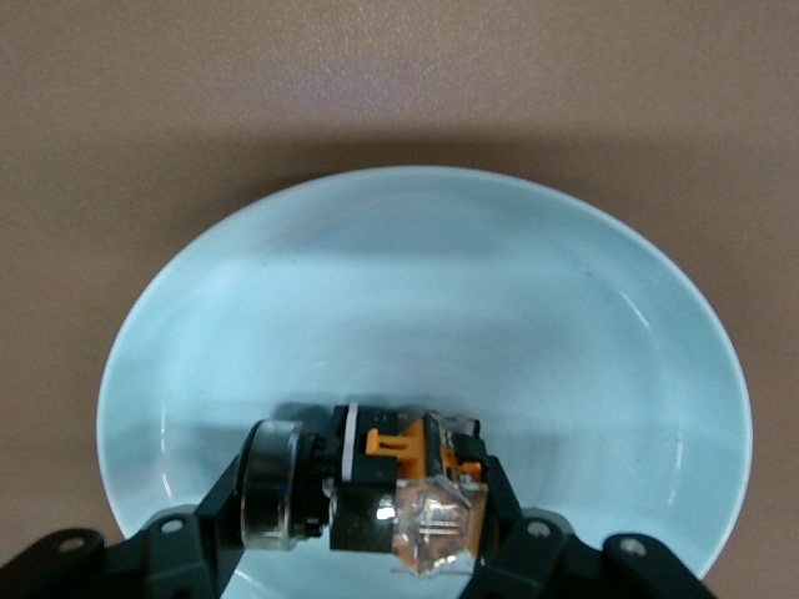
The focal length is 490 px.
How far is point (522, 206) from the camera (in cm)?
12.0
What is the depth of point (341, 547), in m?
0.13
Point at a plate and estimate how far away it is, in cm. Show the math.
Location: (483, 296)
Edge pixels: (117, 339), (744, 383)
Size in the image = √((744 - 117)² + (383 - 339)²) = 629 px
True size ≈ 16.4 cm
Distance = focal length × true size / size in the image = 490 × 16.4 / 629 = 12.8 cm
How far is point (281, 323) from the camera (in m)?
0.14
